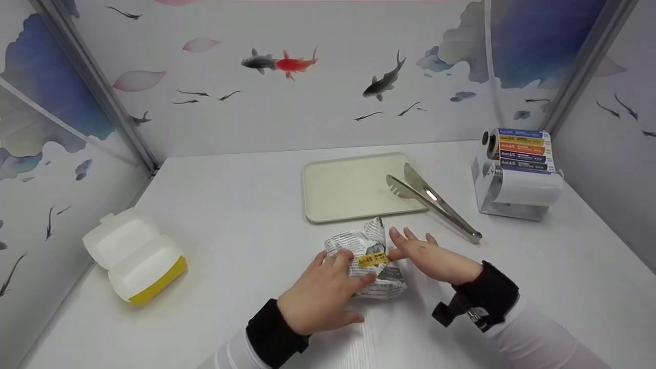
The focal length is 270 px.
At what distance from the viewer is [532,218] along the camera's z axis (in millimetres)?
595

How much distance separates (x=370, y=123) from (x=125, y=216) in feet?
2.222

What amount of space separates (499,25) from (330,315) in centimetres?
71.8

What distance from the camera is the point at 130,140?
30.98 inches

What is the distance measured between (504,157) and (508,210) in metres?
0.123

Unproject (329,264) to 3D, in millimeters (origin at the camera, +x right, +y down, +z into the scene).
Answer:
(10, 130, 440)

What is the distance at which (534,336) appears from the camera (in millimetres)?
333

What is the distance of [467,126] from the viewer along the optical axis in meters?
0.798

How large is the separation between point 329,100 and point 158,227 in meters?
0.527

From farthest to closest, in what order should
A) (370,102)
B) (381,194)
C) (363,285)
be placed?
1. (370,102)
2. (381,194)
3. (363,285)

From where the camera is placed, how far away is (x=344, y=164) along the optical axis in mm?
775

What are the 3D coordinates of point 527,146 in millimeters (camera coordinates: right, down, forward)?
(445, -82, 592)

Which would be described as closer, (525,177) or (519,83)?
(525,177)

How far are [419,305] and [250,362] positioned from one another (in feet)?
0.992

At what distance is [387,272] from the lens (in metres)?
0.483

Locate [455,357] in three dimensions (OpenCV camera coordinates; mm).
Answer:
(204, 268, 419)

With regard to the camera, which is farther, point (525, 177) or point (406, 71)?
point (406, 71)

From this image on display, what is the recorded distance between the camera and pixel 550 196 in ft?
1.759

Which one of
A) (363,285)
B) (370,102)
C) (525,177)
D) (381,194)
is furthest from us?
(370,102)

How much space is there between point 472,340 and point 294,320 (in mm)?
297

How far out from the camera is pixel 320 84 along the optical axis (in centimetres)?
72.1

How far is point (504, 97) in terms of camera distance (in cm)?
73.8

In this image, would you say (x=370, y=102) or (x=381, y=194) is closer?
(x=381, y=194)
